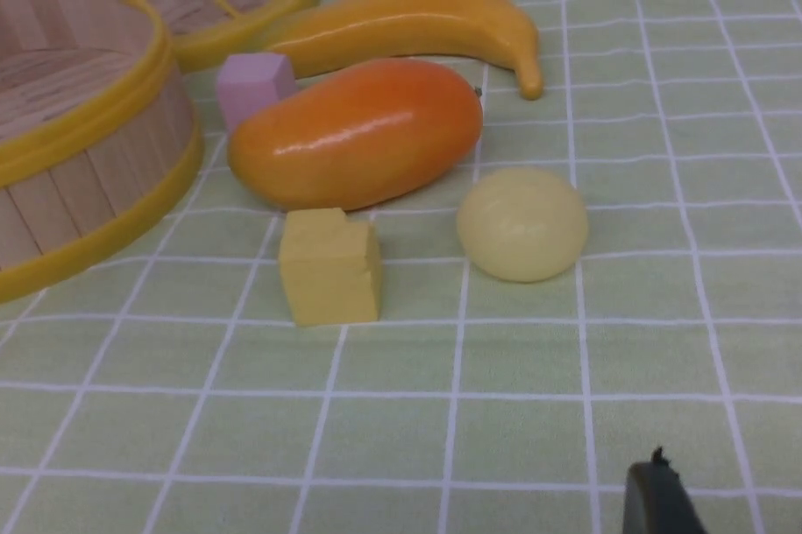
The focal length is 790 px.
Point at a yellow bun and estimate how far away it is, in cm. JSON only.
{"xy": [522, 224], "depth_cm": 32.0}
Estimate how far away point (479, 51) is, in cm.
48.3
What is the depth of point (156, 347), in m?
0.33
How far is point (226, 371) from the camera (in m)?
0.32
